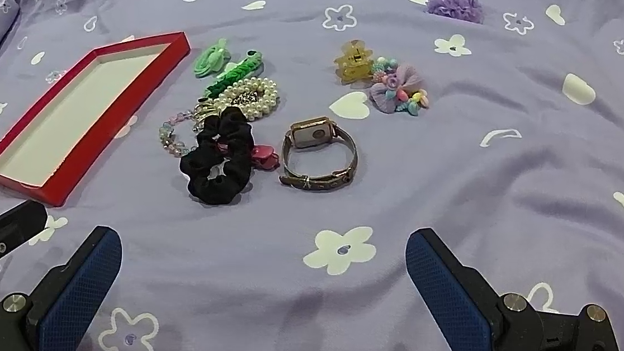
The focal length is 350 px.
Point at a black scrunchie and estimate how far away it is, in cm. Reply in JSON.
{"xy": [227, 126], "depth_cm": 27.7}
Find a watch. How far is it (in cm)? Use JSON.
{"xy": [317, 131], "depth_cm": 27.5}
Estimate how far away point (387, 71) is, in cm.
32.1
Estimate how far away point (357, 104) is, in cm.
30.6
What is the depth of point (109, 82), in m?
0.477
